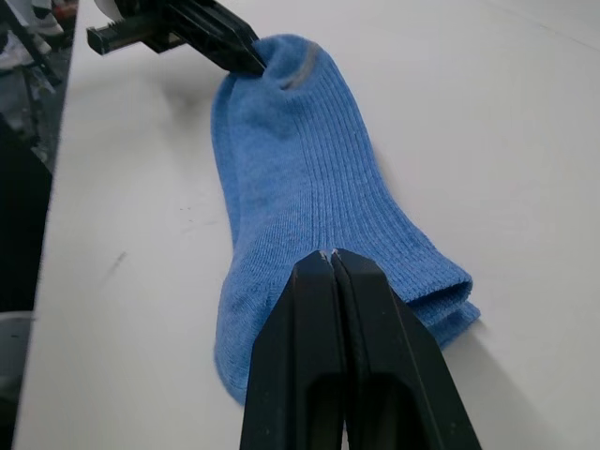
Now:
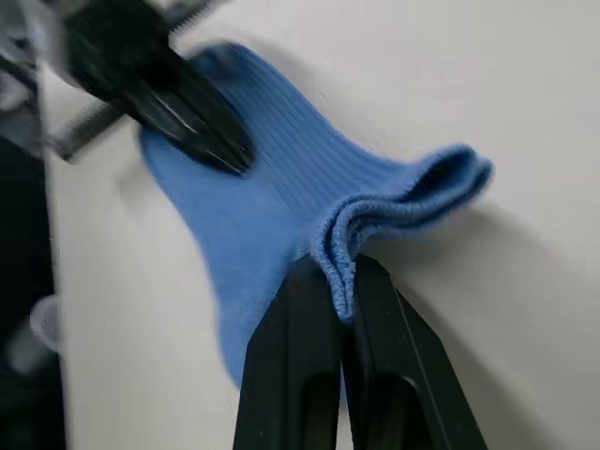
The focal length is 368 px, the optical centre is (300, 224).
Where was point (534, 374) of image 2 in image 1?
out of view
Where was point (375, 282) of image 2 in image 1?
on the gripper
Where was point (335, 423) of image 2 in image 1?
on the gripper
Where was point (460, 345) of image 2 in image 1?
out of view
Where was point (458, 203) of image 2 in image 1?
on the gripper
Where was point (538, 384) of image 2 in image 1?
out of view
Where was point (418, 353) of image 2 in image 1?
on the gripper
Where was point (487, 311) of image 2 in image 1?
out of view
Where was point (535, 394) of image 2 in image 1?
out of view
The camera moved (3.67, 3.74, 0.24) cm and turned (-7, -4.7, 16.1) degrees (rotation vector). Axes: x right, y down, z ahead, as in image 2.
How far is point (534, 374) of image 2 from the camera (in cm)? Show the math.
Same point in image 1: out of view, so can't triangulate
Depth by eye ≈ 9.4 cm
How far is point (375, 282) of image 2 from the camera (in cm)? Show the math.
Same point in image 1: it moves with the camera, so can't triangulate
Depth by eye ≈ 7.3 cm
